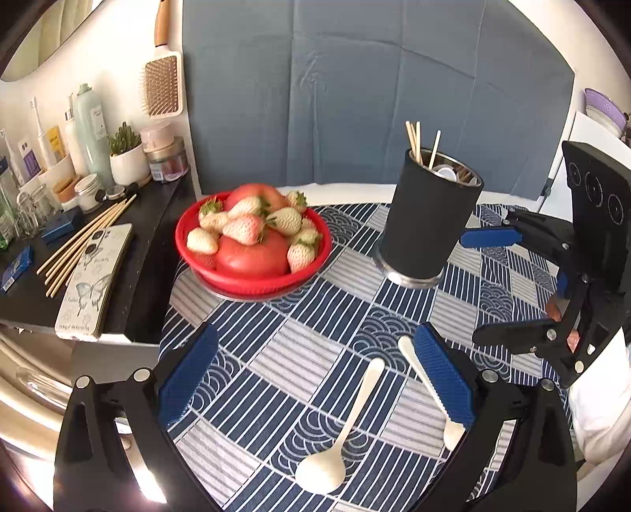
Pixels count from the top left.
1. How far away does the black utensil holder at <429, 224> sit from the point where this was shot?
255 millimetres
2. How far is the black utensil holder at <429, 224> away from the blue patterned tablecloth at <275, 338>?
214 millimetres
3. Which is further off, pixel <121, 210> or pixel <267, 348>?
Pixel <121, 210>
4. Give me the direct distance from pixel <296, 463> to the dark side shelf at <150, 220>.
337 millimetres
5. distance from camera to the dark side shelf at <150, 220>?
277 millimetres
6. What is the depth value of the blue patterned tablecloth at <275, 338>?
249 millimetres
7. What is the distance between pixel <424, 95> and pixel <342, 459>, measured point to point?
579 millimetres
